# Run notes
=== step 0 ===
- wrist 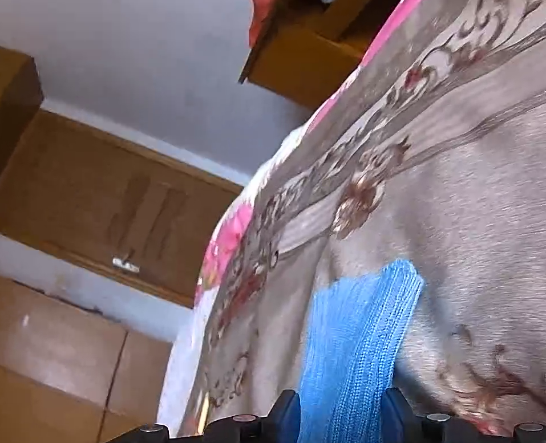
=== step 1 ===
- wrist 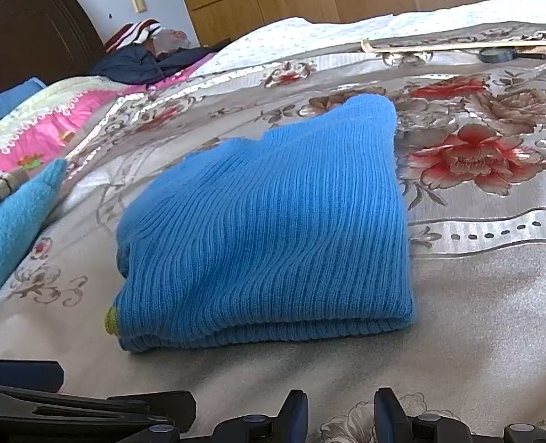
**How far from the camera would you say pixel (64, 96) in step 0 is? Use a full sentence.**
In camera coordinates, pixel (64, 96) in step 0 has a depth of 268 centimetres.

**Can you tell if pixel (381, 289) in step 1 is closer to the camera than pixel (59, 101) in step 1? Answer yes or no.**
Yes.

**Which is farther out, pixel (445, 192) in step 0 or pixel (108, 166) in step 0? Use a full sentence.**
Between pixel (445, 192) in step 0 and pixel (108, 166) in step 0, the one lying at greater depth is pixel (108, 166) in step 0.

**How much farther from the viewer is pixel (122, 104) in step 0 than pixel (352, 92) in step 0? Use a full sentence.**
The distance from the camera to pixel (122, 104) in step 0 exceeds that to pixel (352, 92) in step 0 by 215 centimetres.

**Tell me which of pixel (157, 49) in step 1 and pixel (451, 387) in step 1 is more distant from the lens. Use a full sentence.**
Of pixel (157, 49) in step 1 and pixel (451, 387) in step 1, the more remote from the camera is pixel (157, 49) in step 1.

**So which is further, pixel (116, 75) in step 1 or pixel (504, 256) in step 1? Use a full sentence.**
Between pixel (116, 75) in step 1 and pixel (504, 256) in step 1, the more distant from the lens is pixel (116, 75) in step 1.

